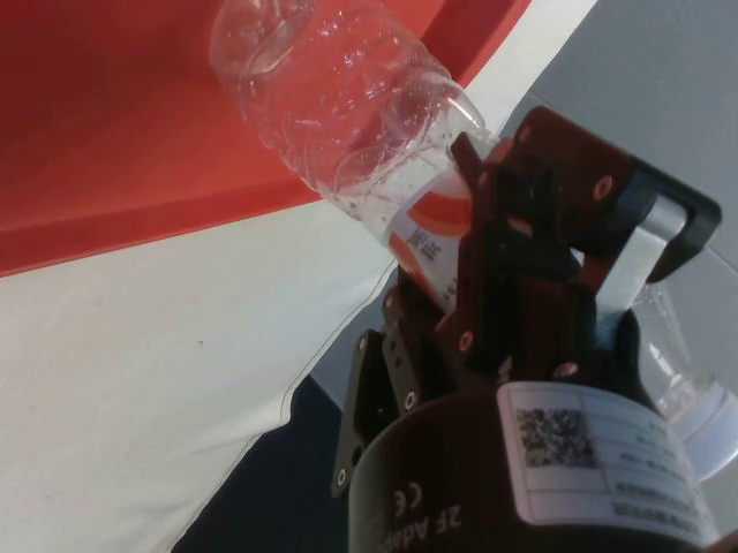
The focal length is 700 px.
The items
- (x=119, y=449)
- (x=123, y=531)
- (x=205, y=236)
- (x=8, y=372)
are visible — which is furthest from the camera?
(x=123, y=531)

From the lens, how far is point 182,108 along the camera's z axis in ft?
0.97

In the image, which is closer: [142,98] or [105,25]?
[105,25]

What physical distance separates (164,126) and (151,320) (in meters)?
0.17

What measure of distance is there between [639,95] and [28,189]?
0.98 metres

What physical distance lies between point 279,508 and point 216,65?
0.87 m

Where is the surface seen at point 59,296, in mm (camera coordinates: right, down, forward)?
(-151, 4, 342)

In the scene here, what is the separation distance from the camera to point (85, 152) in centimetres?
27.3

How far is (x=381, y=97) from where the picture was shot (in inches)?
9.42

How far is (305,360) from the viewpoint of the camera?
0.81m

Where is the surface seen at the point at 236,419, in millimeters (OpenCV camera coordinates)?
(-150, 146, 784)

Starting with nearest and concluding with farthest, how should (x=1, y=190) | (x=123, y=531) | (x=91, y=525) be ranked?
1. (x=1, y=190)
2. (x=91, y=525)
3. (x=123, y=531)

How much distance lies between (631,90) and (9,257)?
0.99 metres

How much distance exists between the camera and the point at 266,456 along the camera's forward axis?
1019mm

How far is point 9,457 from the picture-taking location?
1.429 ft

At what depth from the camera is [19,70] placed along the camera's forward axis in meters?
0.22

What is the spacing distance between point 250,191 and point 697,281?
94.1 centimetres

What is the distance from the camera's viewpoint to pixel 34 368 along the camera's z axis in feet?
1.23

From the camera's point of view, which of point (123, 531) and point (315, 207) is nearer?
point (315, 207)

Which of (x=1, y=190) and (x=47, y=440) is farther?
(x=47, y=440)

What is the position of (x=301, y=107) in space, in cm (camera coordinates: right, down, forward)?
(-2.5, -6.5, 25.2)

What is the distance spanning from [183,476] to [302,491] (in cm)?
26.7

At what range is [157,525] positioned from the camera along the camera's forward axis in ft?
2.95
